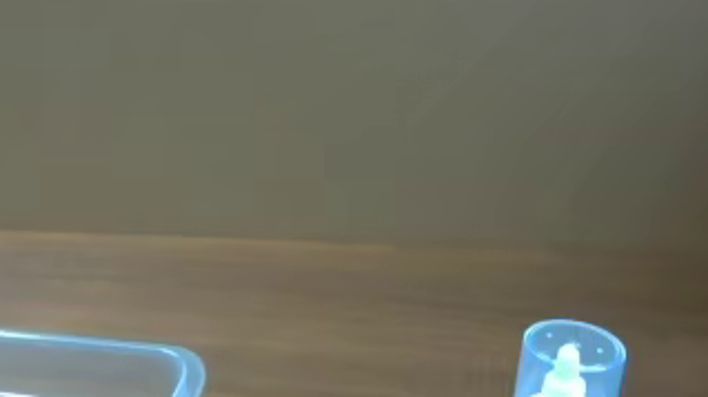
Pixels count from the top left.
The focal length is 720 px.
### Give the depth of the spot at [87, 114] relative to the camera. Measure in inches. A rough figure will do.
24 inches.

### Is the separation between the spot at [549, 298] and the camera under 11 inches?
No.

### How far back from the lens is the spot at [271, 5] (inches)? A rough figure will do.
22 inches.

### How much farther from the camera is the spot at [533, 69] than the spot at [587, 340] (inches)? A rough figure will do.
14 inches.

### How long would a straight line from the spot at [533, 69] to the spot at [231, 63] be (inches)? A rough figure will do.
9 inches.

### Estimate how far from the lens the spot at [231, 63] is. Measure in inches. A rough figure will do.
23 inches.

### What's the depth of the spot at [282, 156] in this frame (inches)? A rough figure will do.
24 inches.

